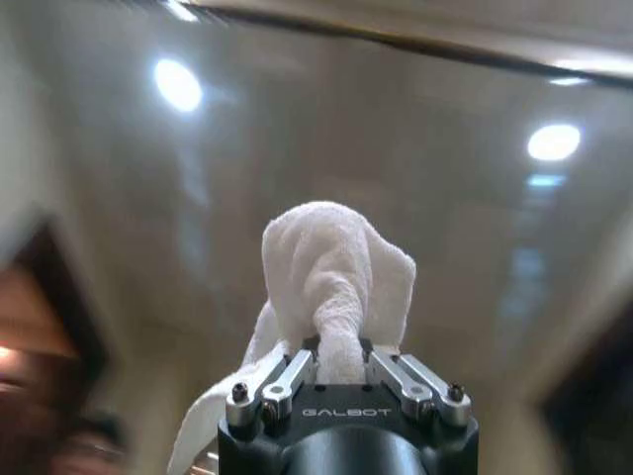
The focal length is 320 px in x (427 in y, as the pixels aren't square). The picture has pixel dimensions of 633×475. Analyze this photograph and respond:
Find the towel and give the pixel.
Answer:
[336,288]

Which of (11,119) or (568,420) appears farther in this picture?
(568,420)

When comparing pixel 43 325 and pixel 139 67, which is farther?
pixel 43 325

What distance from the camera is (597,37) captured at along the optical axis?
91.9cm

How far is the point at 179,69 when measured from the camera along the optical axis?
1.04 m

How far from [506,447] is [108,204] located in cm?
210.5

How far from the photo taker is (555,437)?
1380mm

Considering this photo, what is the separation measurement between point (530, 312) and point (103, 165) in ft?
6.12

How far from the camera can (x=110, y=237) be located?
1425 mm

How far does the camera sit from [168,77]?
41.61 inches

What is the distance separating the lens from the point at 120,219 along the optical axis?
136.9cm

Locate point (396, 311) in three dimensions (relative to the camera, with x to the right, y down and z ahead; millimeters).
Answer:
(49, 34, 214)

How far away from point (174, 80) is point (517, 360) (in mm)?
1791

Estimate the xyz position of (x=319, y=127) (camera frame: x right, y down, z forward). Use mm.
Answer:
(-10, -294, 1093)

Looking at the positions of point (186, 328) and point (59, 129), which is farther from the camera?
point (186, 328)

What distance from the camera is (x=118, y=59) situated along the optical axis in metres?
1.04

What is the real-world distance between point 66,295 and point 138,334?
1.549 ft

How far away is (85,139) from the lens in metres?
1.19
